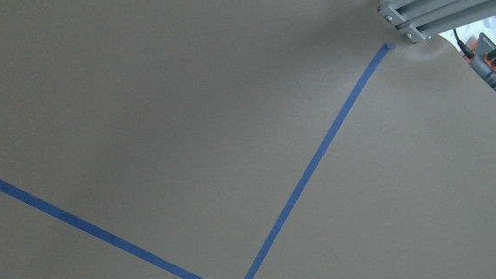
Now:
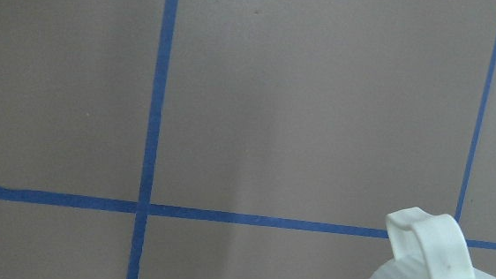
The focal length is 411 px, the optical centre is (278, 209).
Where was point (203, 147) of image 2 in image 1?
[291, 271]
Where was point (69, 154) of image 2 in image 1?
[208, 251]
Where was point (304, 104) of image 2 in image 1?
[371, 262]
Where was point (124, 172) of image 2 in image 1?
[235, 272]
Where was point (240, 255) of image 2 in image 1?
out of view
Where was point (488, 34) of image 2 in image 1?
out of view
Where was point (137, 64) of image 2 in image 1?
[272, 207]
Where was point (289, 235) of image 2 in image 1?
out of view
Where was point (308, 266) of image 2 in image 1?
out of view
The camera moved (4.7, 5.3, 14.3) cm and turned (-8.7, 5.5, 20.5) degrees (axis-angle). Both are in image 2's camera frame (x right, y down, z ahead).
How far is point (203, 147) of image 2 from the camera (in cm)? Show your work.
In image 1: (291, 271)
Lens distortion: small
Without the rotation = (291, 271) rotated by (8.7, -5.5, -20.5) degrees = (262, 208)
Parallax in y = 208 - 147 = 61 px
Pixels from centre = 208 - 209 = -1 px
Depth = (focal length × move down - pixels from centre × move ahead) / parallax = (411 × 5.3 - (-1) × 14.3) / 61 = (2178.3 - (-14.3)) / 61 = 2192.6 / 61 = 35.9 cm
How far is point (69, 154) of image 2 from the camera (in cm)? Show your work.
In image 1: (208, 251)
Lens distortion: small
Without the rotation = (208, 251) rotated by (8.7, -5.5, -20.5) degrees = (177, 219)
Parallax in x = 177 - 69 = 108 px
Pixels from centre = 177 - 278 = -101 px
Depth = (focal length × move right - pixels from centre × move ahead) / parallax = (411 × 4.7 - (-101) × 14.3) / 108 = (1931.7 - (-1444.3)) / 108 = 3376 / 108 = 31.3 cm
